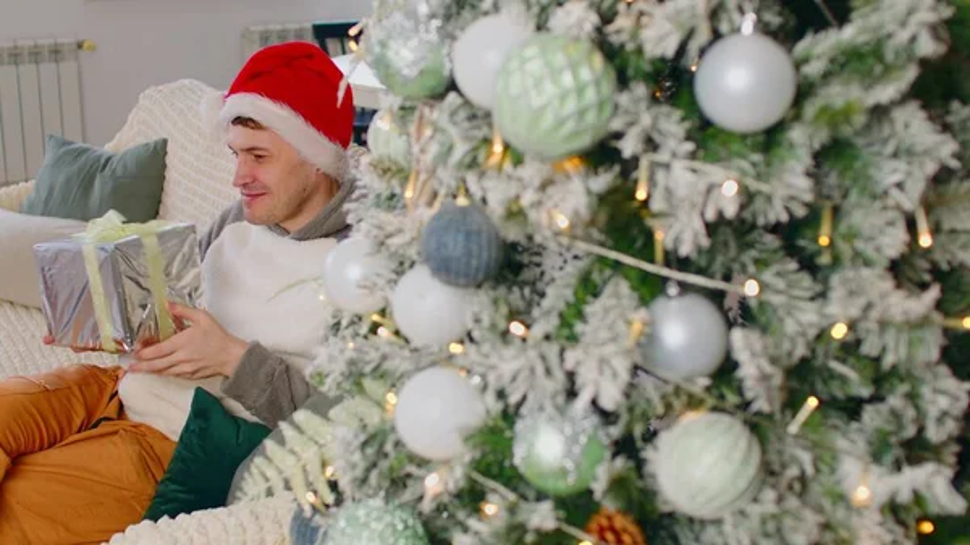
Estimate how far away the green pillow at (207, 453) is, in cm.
160.7
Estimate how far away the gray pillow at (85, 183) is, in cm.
266.6
